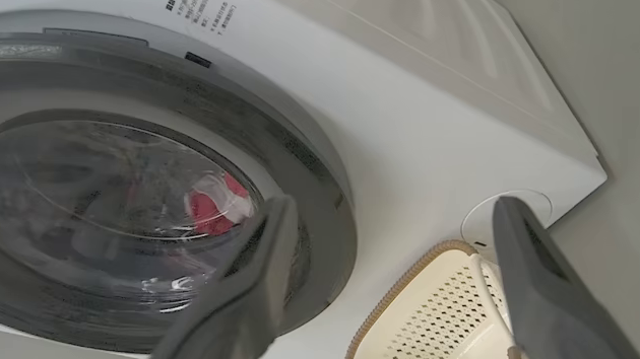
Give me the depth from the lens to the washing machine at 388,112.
0.448 m
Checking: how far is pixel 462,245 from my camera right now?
0.524 m
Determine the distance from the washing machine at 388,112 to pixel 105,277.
0.413 m
